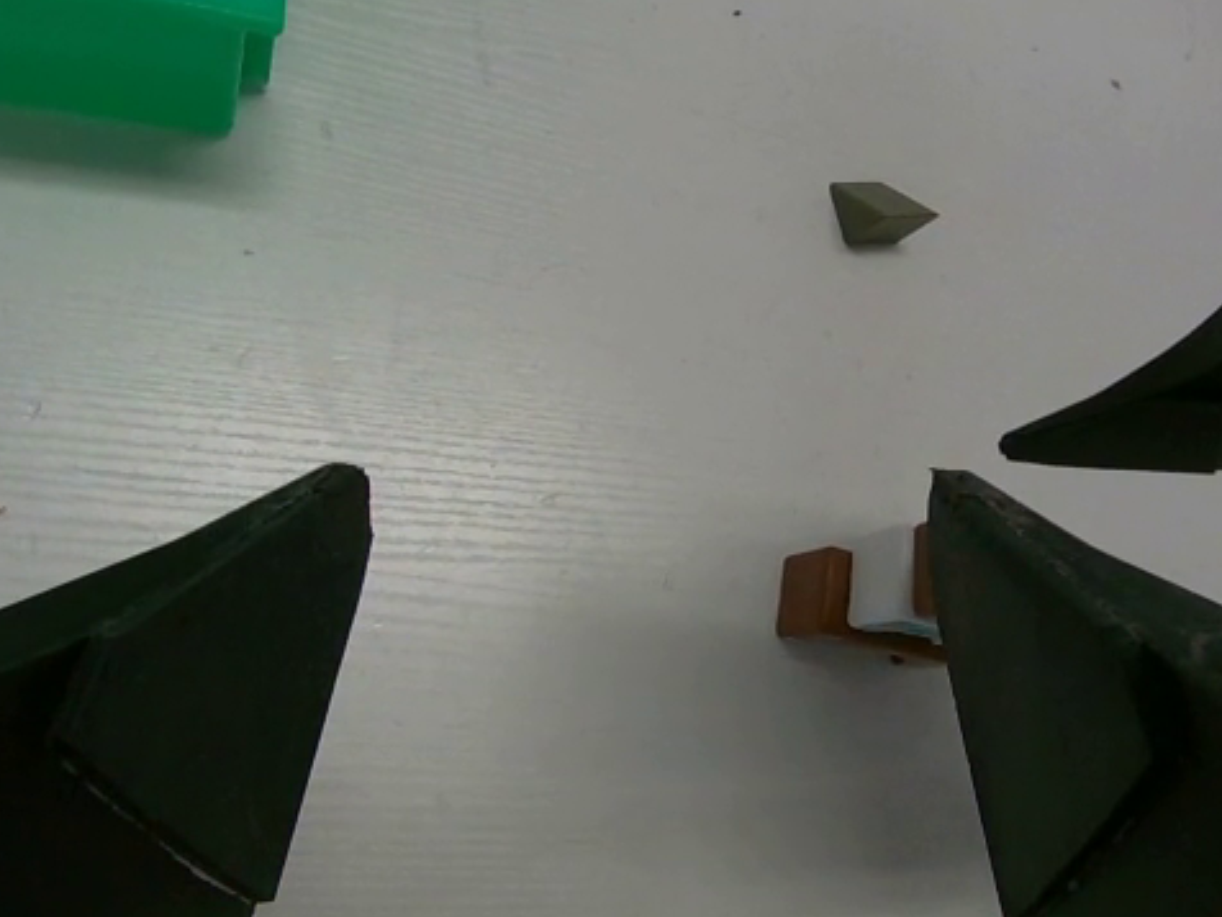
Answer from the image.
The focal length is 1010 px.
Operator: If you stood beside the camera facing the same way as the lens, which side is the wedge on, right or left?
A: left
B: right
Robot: B
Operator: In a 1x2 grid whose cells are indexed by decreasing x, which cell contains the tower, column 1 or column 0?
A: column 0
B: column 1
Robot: A
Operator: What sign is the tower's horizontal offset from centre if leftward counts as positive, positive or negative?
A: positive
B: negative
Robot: B
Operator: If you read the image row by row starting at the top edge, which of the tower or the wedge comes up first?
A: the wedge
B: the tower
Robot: A
